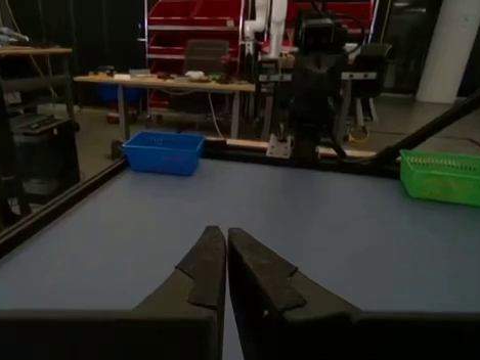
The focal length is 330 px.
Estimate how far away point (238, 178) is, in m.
0.651
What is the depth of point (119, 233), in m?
0.458
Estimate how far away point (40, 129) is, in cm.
220.7
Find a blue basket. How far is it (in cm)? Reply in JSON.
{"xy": [161, 152], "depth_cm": 63.4}
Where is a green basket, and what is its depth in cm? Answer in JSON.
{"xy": [464, 179], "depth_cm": 53.6}
